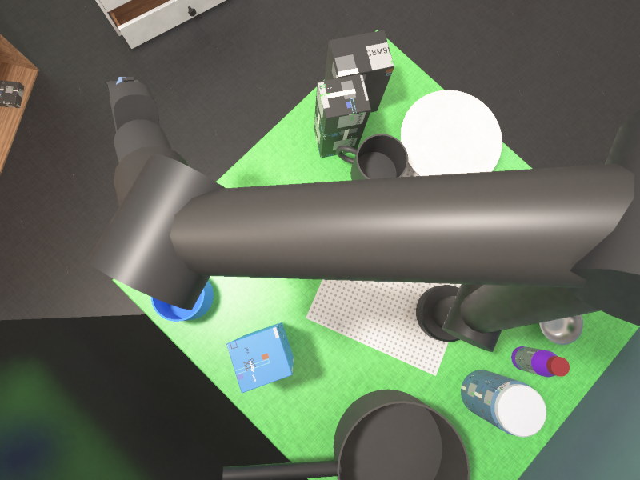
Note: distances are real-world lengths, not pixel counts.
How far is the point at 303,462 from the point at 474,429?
12.86 inches

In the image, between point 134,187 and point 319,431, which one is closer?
point 134,187

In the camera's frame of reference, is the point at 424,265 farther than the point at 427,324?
No

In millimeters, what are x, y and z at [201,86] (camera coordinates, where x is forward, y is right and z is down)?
(1512, -414, -534)

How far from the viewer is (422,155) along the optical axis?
84.1 centimetres

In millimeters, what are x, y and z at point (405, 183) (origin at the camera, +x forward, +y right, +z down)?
(226, 44, -29)

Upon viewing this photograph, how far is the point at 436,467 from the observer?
756mm

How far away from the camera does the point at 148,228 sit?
10.63 inches

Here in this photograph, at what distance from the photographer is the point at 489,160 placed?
0.83 metres

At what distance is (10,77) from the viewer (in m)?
1.48

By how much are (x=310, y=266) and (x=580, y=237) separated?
0.432 ft

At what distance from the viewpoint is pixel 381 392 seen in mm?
750

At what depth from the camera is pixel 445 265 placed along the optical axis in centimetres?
21.3

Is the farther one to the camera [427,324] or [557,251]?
[427,324]

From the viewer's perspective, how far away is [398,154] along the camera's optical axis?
79.5 cm

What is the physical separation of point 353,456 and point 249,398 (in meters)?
0.21

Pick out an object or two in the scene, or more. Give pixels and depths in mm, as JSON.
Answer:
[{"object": "box", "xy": [362, 61], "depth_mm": 697}, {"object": "plate", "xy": [450, 134], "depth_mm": 853}, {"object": "jar", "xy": [504, 402], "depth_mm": 637}]

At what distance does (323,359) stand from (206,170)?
2.984 feet
